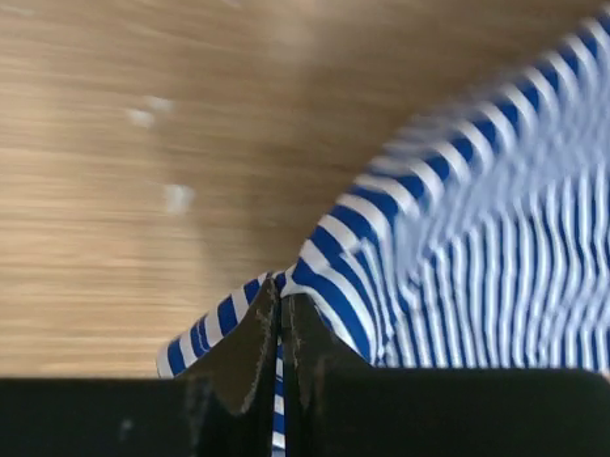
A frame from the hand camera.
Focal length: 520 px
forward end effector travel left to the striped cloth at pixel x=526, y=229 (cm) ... 9.5
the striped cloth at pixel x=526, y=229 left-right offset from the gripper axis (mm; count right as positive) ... 130
